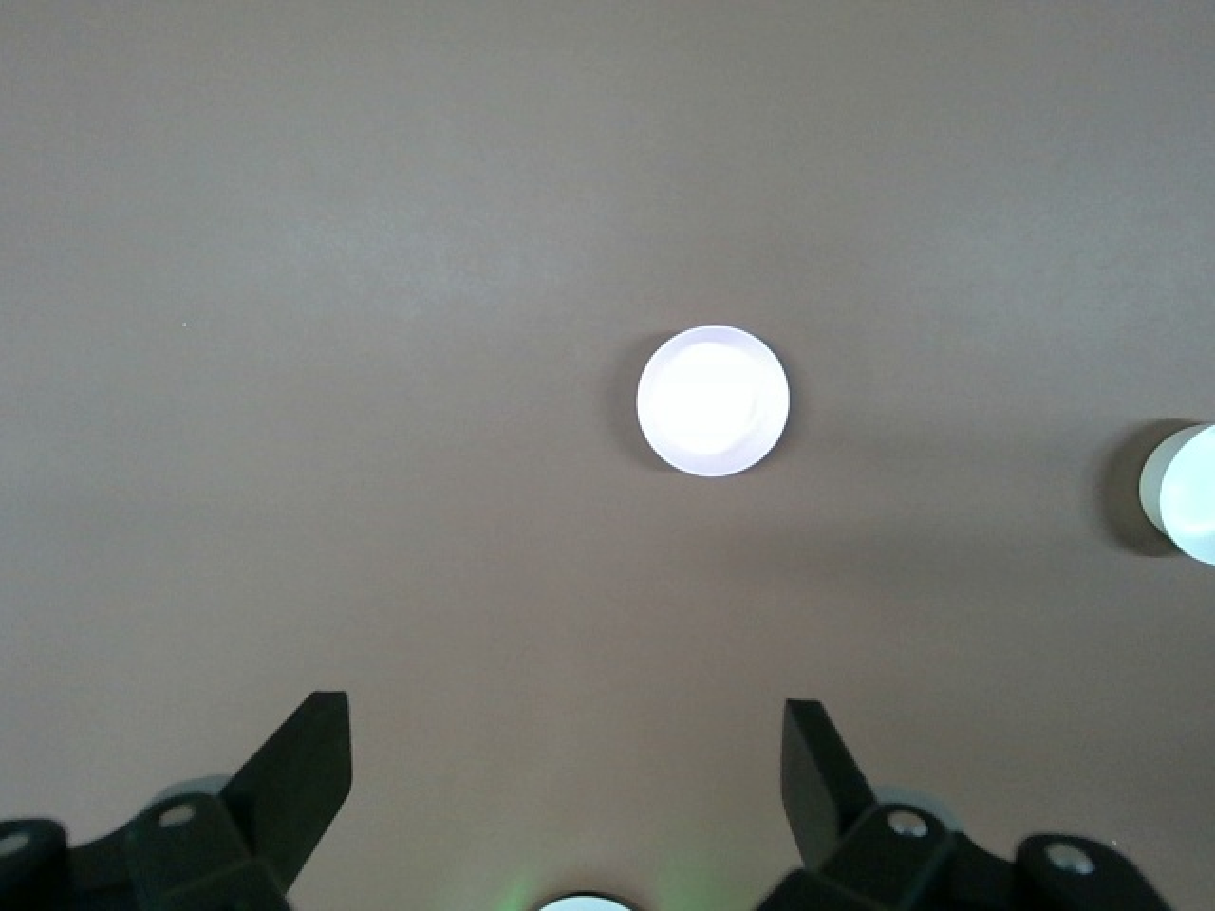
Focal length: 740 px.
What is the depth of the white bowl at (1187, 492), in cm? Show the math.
Real size ~ 9.2 cm
Edge pixels: (1176, 433), (1176, 547)
Size in pixels = 547 - 433 = 114 px
Depth = focal length * real size / size in pixels = 740 * 9.2 / 114 = 59.7 cm
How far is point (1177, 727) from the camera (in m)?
0.644
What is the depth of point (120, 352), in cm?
65.0
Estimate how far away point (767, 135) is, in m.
0.587
